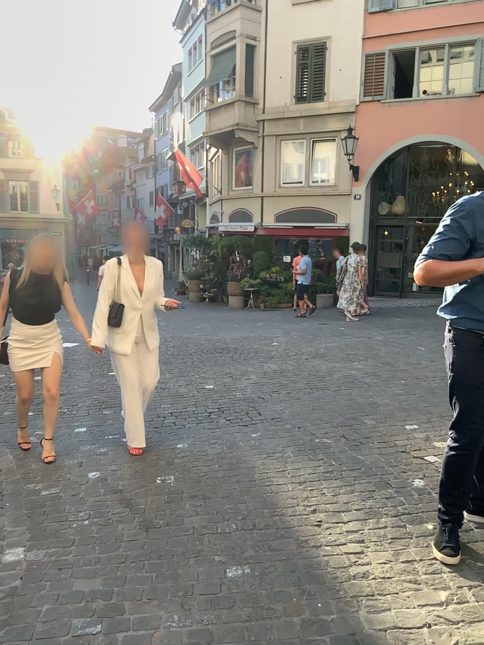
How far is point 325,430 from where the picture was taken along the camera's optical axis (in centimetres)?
421

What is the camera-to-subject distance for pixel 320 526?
2719 mm

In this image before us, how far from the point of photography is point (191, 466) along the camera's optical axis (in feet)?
11.8

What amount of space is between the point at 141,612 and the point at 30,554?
761mm

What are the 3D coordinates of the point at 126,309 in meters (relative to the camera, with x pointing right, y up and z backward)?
(-0.80, 0.04, -3.76)

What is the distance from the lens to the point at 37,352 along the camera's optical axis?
12.0ft

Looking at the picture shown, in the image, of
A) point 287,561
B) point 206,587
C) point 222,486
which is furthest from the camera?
point 222,486

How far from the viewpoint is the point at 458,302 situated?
7.28ft

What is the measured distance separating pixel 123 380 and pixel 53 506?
3.29 ft

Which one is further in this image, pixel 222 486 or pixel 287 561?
pixel 222 486

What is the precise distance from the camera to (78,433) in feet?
14.3

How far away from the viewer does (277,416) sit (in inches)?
183

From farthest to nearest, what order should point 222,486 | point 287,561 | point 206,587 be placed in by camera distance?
point 222,486
point 287,561
point 206,587

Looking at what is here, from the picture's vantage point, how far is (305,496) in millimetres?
3080

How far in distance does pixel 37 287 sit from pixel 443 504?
9.14 ft

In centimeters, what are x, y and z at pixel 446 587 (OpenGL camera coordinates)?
(83, -110, -216)

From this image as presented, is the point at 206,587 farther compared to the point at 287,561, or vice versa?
the point at 287,561

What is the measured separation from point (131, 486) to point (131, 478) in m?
0.13

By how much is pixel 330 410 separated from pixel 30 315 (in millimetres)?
2603

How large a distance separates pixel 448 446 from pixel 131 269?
232 centimetres

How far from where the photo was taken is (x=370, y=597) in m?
2.11

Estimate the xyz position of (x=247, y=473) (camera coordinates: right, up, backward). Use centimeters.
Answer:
(4, -101, -344)
